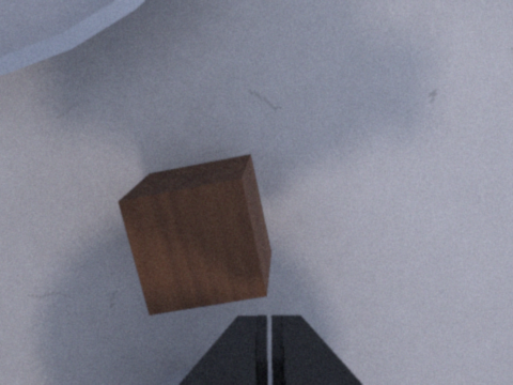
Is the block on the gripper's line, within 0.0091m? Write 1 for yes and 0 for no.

0

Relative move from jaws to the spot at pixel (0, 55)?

0.05m to the left, then 0.05m up, then 0.01m forward.

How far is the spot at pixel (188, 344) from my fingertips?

0.07m.

